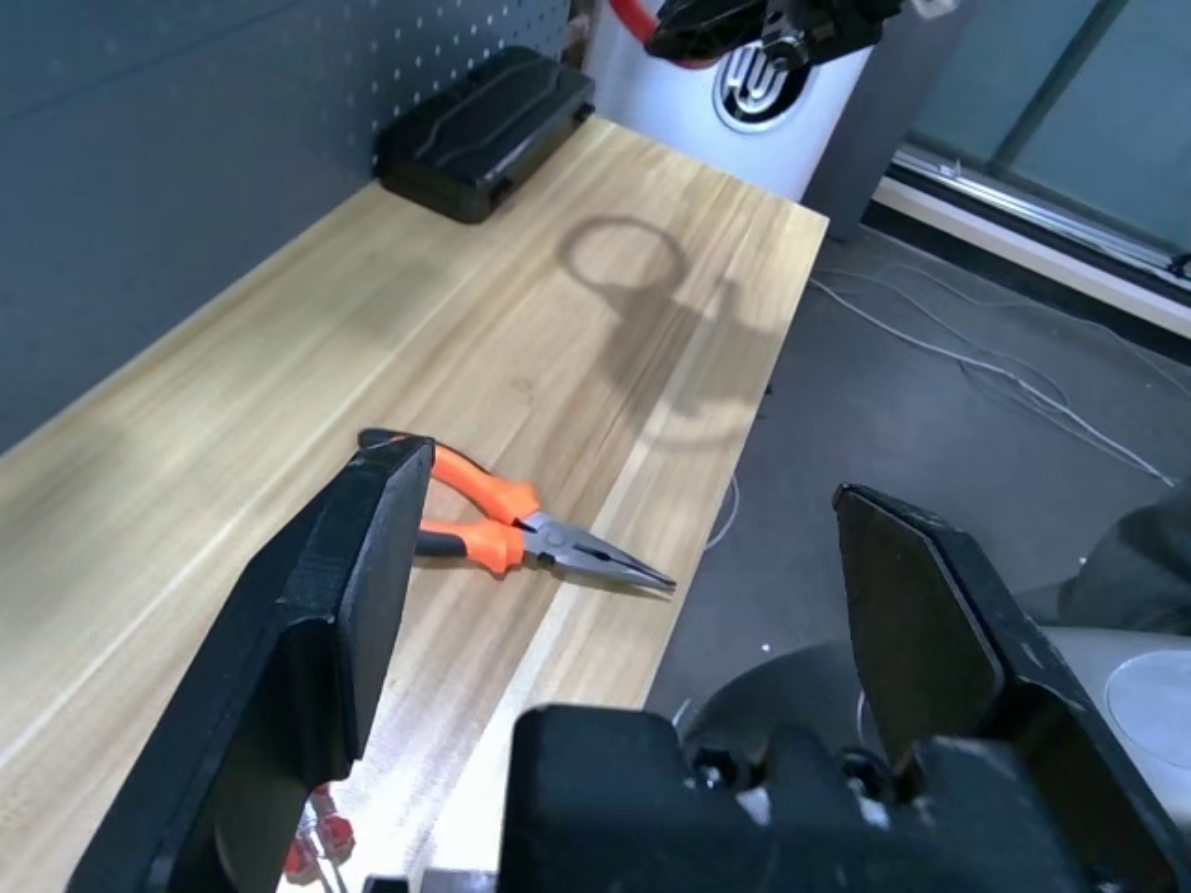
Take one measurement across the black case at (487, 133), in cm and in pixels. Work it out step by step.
Actual size: about 7.9 cm
Opposite edges: (445, 92), (530, 176)
Size in the image = sqrt((530 - 445)^2 + (176 - 92)^2) = 120 px
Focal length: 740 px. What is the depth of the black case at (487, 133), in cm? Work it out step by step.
Depth = focal length * actual size / size in the image = 740 * 7.9 / 120 = 48.7 cm
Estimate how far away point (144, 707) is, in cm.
27.5
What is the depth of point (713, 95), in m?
0.853
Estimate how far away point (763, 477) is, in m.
1.223
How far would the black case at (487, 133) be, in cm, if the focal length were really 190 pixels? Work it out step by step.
Depth = focal length * actual size / size in the image = 190 * 7.9 / 120 = 12.5 cm
